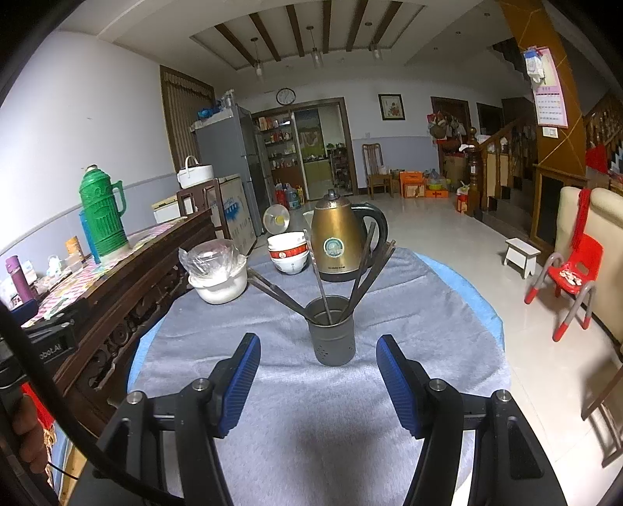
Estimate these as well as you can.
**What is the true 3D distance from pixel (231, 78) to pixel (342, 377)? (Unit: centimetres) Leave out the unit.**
468.9

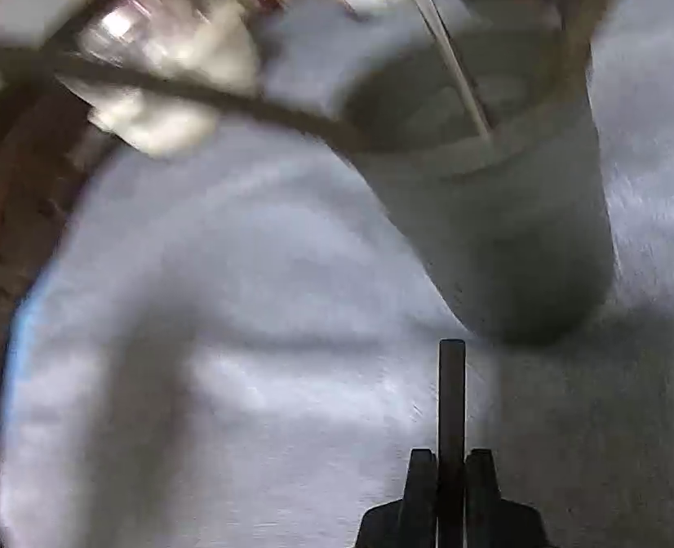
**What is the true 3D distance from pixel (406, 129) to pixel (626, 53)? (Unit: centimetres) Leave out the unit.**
19.1

